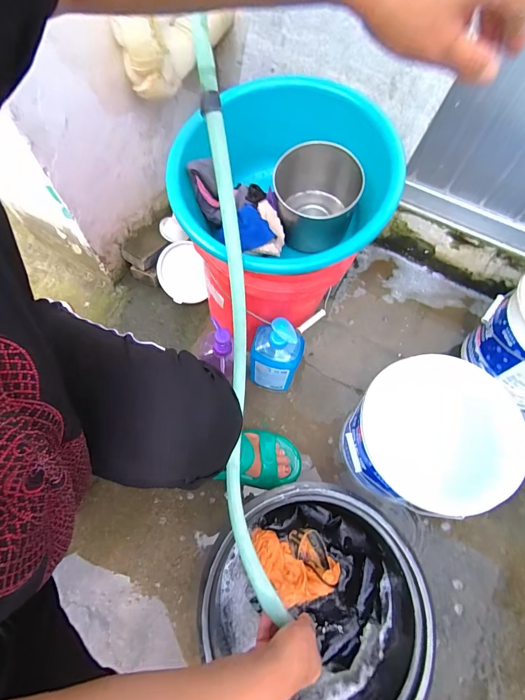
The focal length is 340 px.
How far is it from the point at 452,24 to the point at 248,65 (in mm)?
667

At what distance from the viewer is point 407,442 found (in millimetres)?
623

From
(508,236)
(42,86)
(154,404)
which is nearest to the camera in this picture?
(154,404)

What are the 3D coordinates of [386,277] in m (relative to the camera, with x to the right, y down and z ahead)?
(0.381, -0.223, 1.041)

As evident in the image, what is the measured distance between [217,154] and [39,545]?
436mm

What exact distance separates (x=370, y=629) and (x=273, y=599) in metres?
0.34

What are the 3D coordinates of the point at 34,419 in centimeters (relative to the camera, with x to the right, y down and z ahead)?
(-14.8, 4.6, 21.5)

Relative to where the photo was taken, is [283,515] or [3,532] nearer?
[3,532]

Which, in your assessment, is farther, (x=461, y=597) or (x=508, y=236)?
(x=508, y=236)

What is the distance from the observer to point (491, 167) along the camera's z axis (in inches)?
32.01

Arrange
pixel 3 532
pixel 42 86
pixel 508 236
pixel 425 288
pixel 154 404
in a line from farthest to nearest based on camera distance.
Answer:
1. pixel 425 288
2. pixel 508 236
3. pixel 42 86
4. pixel 154 404
5. pixel 3 532

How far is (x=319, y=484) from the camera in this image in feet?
2.06

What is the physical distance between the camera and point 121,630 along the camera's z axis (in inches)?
25.24

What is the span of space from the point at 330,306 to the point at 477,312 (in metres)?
0.43

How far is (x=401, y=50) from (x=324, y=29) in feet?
1.75

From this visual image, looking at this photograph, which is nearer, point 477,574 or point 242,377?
point 242,377

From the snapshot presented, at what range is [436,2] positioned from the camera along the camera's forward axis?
220 millimetres

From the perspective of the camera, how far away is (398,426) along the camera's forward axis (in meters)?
0.64

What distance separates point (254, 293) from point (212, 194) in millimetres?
183

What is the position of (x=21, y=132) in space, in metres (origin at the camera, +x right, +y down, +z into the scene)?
(-0.394, -0.355, 0.548)

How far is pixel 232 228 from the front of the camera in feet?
1.49

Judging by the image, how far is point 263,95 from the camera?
1.935 feet

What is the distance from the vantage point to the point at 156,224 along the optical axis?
944 millimetres
